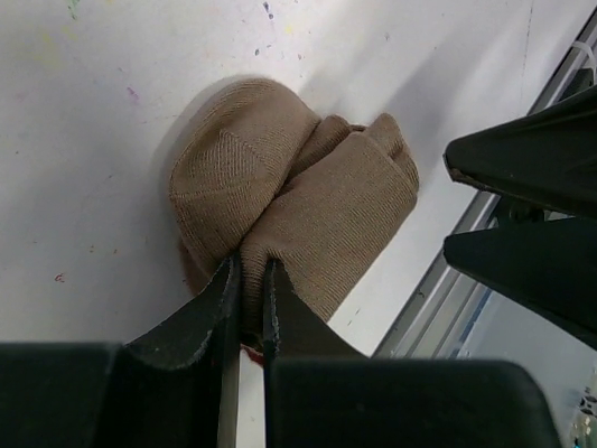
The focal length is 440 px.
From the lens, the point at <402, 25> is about 0.217 m away.
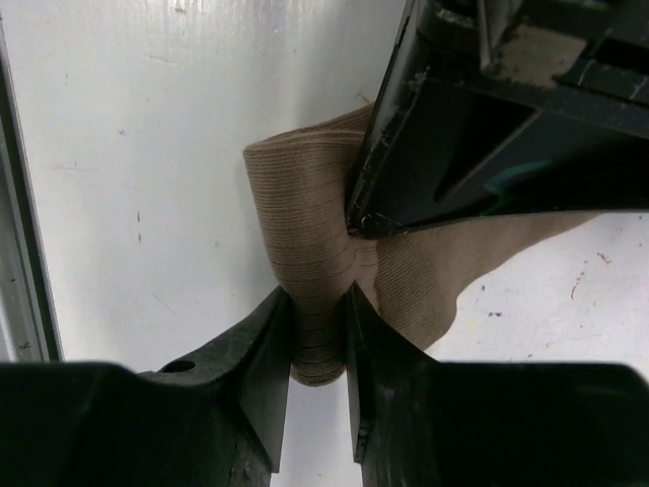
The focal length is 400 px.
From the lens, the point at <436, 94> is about 0.073 m away.
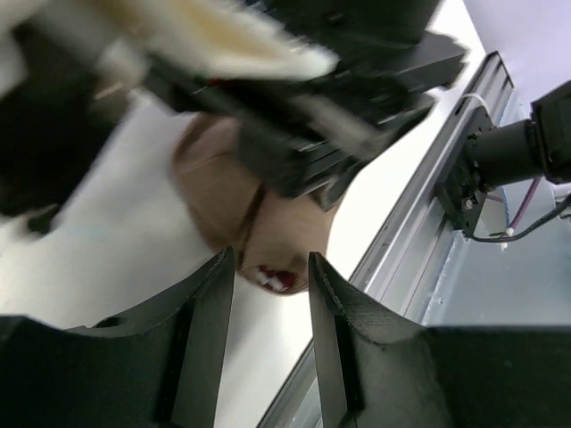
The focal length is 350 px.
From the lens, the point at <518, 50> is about 0.554 m away.
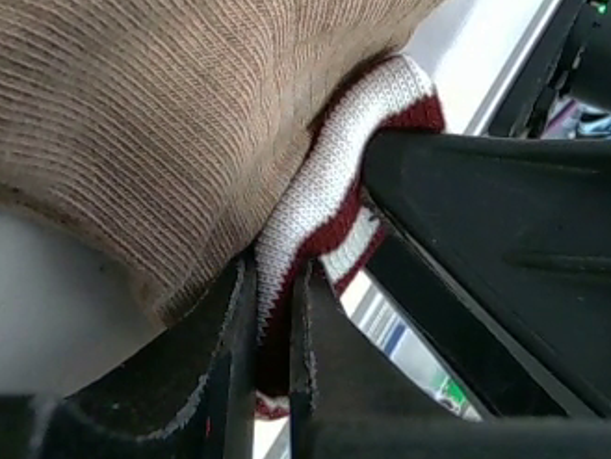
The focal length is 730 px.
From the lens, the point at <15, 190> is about 0.083 m away.
